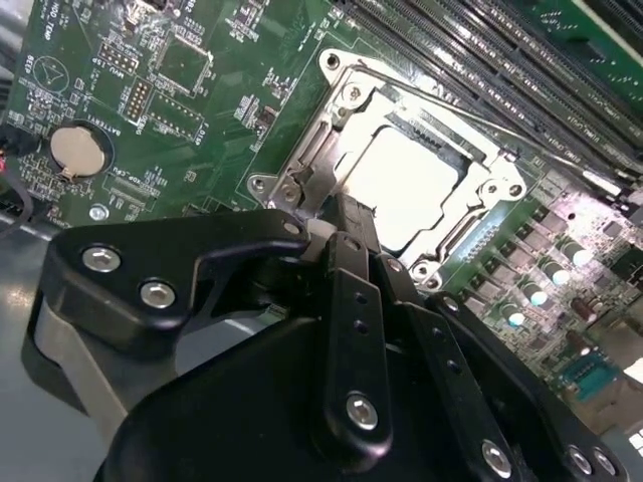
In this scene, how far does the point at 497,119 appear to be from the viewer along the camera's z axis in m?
0.157

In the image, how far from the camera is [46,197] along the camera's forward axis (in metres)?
0.168

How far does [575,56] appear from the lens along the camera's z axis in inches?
5.69

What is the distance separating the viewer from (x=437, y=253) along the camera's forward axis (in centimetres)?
18.2

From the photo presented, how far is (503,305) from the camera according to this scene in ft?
0.659

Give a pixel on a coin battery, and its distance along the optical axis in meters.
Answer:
[78, 149], 0.153 meters

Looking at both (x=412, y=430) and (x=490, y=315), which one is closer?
(x=412, y=430)

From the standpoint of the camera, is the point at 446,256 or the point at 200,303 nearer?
the point at 200,303

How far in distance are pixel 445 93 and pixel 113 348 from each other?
14.0 cm

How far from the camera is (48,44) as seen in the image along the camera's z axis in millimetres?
141

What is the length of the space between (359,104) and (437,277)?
0.298 ft

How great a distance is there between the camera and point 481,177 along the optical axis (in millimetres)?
162

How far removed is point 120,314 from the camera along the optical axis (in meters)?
0.065

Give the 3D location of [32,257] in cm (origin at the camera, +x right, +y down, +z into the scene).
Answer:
(-11.6, 0.8, 15.9)

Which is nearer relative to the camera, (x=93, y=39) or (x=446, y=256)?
(x=93, y=39)

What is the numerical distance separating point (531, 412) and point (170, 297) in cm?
8.1

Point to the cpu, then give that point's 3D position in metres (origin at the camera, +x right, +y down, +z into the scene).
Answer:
[407,185], at (0.035, -0.022, 0.161)

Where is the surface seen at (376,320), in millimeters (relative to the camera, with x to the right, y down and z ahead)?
(12, 18, 88)

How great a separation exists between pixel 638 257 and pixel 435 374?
0.546 ft
